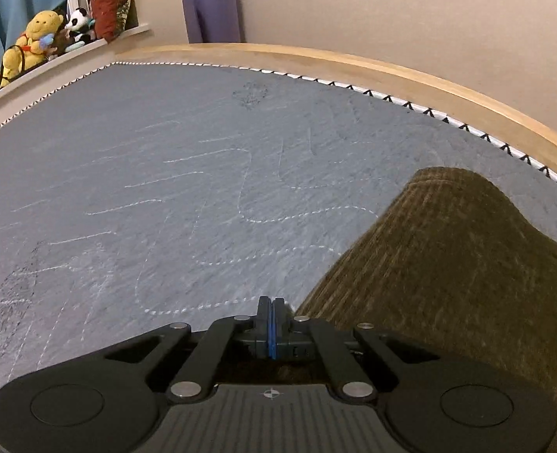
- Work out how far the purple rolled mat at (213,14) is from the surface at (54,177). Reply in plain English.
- About 84.7 cm apart.
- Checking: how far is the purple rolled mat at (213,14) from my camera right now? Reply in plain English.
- 81.7 cm from the camera.
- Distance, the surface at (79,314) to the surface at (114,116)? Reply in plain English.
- About 41.2 cm apart.
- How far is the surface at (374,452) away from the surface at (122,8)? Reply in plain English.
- About 138.3 cm apart.
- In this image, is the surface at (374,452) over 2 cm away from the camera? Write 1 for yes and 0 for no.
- 1
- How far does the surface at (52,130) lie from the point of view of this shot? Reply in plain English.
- 47.5 cm from the camera.
